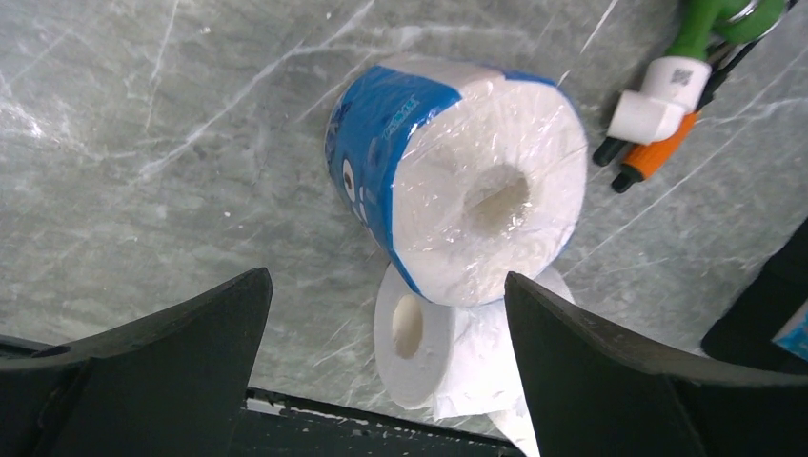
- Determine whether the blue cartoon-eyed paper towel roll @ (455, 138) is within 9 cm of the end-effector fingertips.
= Yes
